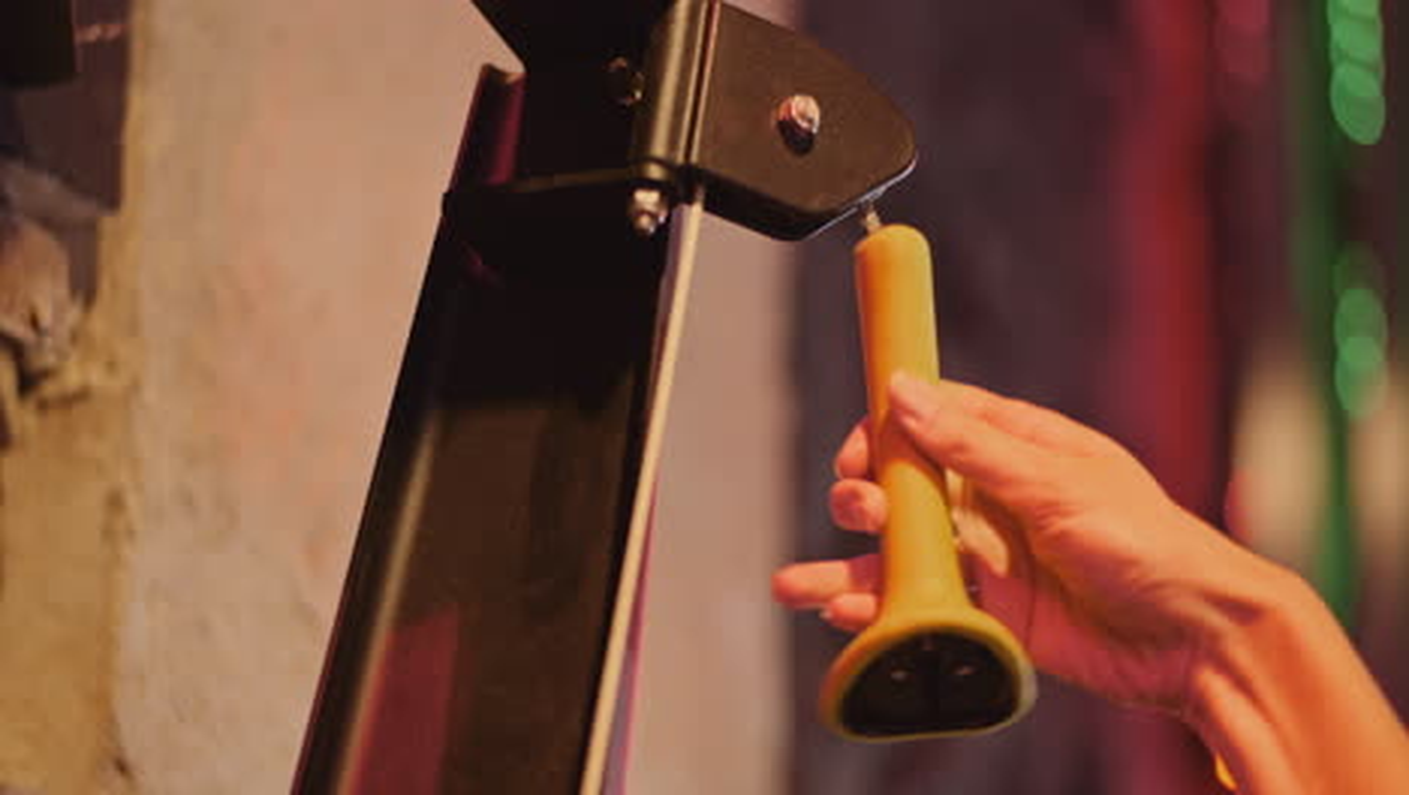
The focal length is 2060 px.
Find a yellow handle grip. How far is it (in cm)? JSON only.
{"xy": [919, 546], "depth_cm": 57.0}
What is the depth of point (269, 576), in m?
0.68
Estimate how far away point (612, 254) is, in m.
0.55
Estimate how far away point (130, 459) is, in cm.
64.3
